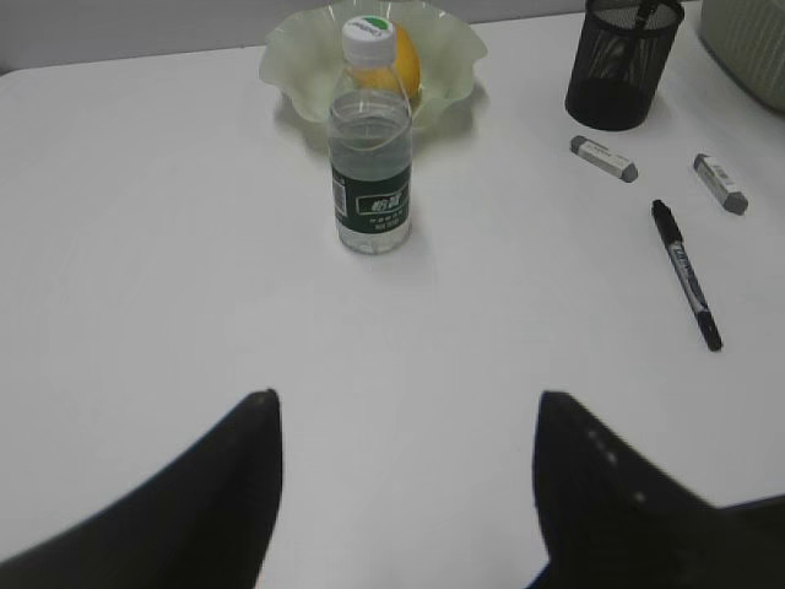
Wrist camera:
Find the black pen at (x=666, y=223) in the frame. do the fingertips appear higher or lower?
lower
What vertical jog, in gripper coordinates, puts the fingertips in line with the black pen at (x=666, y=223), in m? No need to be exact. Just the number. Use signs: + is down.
0.06
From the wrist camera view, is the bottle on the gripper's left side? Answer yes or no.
yes
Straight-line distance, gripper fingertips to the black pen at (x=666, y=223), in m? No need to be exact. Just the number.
0.42
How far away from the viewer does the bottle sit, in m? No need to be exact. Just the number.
0.38
